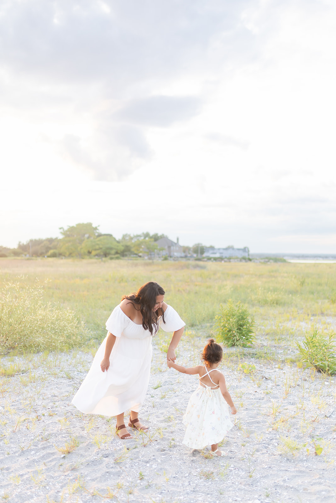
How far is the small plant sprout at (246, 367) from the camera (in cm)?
536.3
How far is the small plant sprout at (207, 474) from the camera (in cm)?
281.8
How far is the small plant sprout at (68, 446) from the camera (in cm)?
318.4
